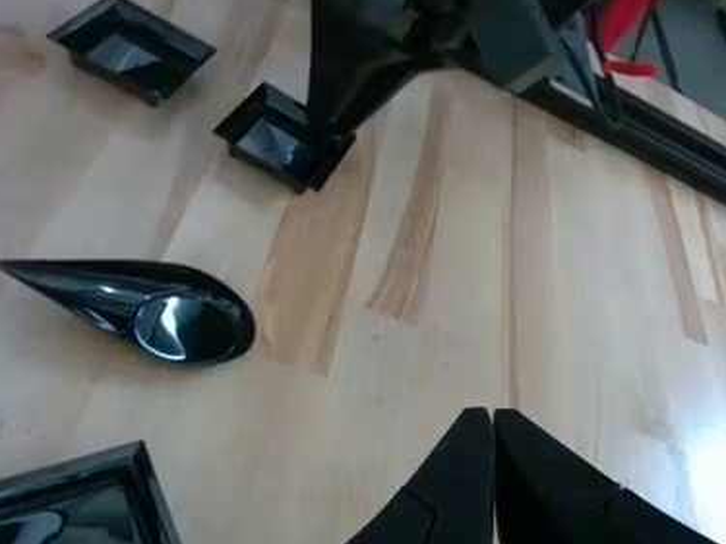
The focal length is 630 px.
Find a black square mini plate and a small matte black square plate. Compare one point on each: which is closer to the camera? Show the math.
Black square mini plate: pixel (64, 521), depth ≈ 20.5 cm
Small matte black square plate: pixel (297, 148), depth ≈ 35.5 cm
Compare the depths: 20.5 < 35.5
Closer to the camera: black square mini plate
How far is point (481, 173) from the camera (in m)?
0.443
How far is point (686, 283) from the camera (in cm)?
48.7
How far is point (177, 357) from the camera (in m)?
0.255
